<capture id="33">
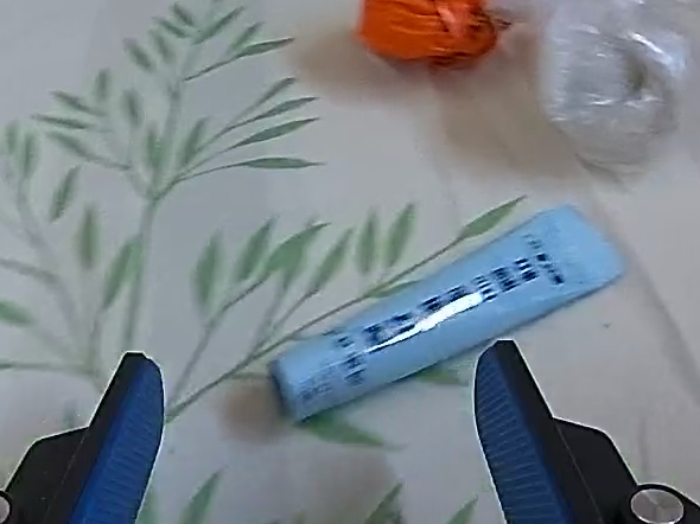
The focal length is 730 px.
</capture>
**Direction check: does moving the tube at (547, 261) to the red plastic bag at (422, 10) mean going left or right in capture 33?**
left

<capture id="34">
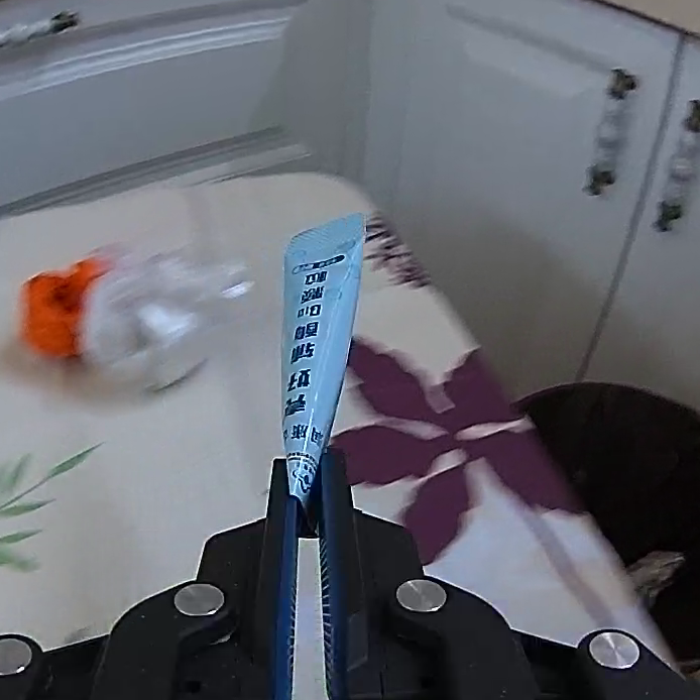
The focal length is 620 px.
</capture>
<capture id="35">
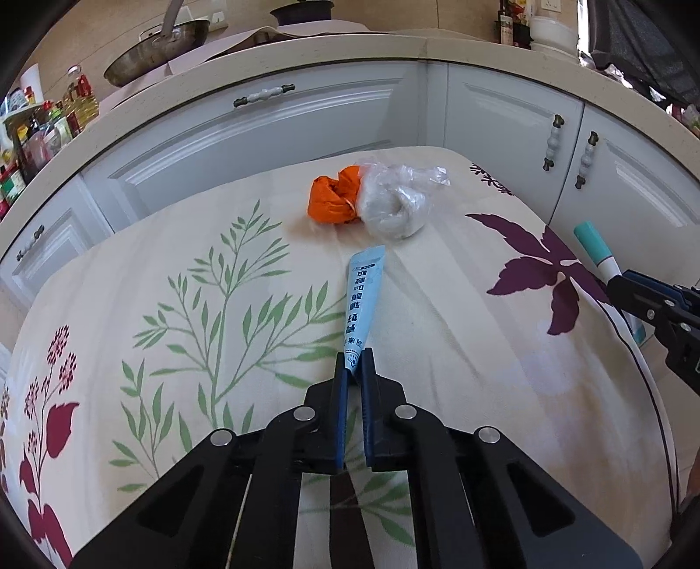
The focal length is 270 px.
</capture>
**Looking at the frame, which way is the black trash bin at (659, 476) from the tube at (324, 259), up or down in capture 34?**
down

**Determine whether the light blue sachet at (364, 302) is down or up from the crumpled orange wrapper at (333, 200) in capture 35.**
down

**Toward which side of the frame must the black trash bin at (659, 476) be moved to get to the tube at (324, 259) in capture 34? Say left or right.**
left

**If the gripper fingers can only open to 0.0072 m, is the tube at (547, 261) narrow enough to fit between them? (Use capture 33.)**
no

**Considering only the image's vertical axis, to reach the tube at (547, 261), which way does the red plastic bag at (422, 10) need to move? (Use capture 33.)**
down

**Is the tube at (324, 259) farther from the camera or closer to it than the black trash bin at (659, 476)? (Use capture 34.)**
closer

